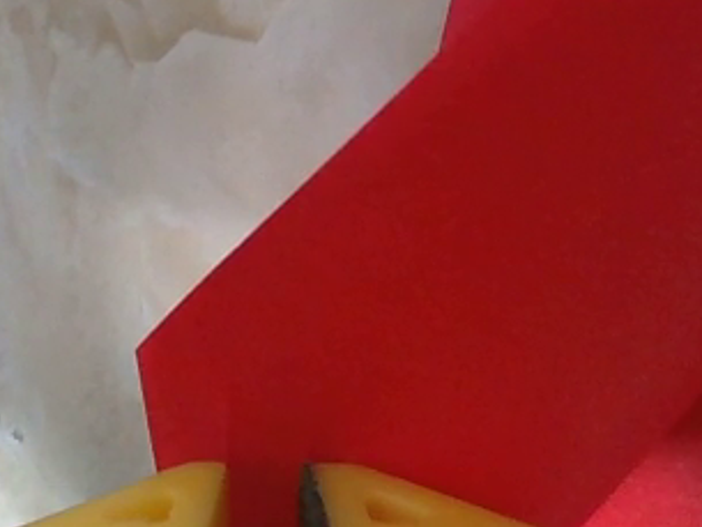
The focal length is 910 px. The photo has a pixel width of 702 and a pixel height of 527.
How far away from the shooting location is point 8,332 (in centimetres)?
21.6

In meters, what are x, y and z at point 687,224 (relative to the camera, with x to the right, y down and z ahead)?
(0.032, -0.004, 0.090)

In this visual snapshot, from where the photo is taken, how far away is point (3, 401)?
8.87 inches

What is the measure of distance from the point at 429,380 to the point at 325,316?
1.2 cm

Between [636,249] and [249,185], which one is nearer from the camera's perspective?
[636,249]

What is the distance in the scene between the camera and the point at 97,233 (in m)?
0.179

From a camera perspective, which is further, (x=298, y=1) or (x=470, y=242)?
(x=298, y=1)

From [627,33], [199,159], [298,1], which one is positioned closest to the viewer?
[627,33]

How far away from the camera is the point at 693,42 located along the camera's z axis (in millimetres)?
84

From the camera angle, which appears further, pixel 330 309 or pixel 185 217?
pixel 185 217

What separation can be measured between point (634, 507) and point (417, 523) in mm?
39

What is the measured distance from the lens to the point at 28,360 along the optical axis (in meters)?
0.211

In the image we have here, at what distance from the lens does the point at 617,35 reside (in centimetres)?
8.6

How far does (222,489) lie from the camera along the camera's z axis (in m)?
0.085

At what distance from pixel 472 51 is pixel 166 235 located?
0.287 feet

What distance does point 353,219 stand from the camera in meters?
0.094

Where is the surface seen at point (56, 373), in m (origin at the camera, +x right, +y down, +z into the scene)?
(-0.067, 0.025, 0.203)

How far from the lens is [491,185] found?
91 mm

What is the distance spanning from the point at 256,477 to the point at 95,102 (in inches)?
3.82

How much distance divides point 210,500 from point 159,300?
91 mm

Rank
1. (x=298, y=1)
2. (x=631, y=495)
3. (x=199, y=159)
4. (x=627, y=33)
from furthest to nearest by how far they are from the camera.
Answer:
(x=199, y=159) → (x=298, y=1) → (x=631, y=495) → (x=627, y=33)

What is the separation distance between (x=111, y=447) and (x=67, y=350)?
0.077 ft

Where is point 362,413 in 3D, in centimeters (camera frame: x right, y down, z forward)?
(0.1, 1.5, 9.6)
